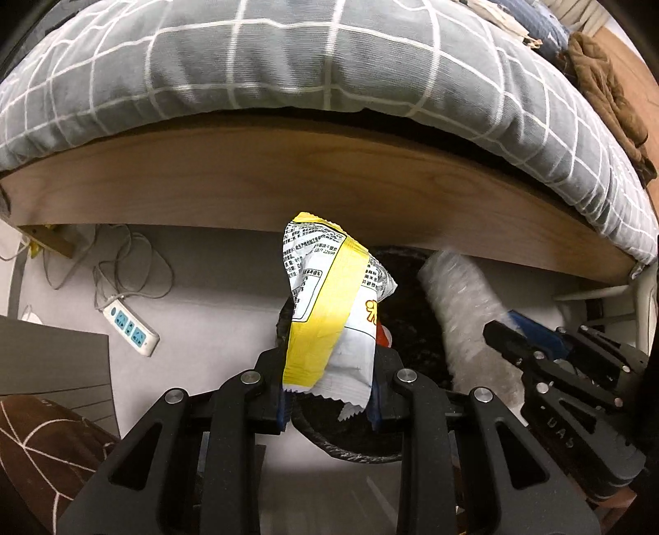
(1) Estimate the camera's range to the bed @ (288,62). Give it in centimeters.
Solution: approx. 8.5 cm
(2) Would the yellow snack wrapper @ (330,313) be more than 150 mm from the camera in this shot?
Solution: no
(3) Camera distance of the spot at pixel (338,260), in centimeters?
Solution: approx. 10.2 cm
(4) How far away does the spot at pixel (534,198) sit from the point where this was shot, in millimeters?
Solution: approx. 180 mm
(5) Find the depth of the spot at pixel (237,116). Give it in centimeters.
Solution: approx. 13.6 cm
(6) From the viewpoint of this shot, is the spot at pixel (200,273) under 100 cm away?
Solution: yes
